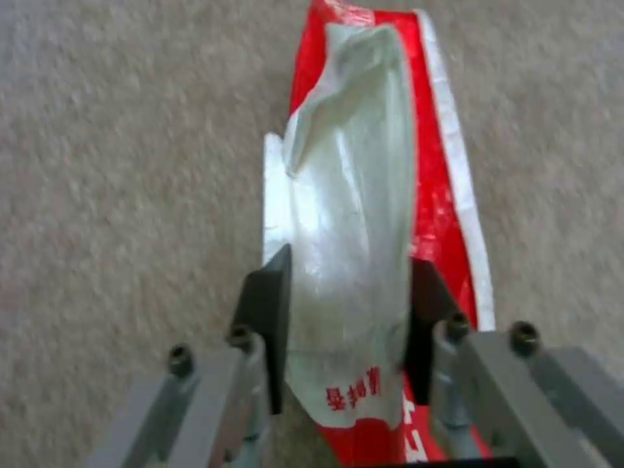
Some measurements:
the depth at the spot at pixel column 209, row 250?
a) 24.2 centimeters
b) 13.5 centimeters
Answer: b) 13.5 centimeters
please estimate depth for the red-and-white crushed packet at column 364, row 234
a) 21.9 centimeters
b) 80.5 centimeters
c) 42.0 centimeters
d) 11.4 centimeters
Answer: d) 11.4 centimeters
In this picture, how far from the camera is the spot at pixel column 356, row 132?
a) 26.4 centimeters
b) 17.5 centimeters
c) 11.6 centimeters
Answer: c) 11.6 centimeters
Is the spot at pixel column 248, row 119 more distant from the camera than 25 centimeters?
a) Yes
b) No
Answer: b) No
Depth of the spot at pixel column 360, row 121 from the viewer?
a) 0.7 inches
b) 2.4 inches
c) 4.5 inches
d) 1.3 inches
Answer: c) 4.5 inches
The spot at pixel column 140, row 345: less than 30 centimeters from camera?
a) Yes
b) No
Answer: a) Yes
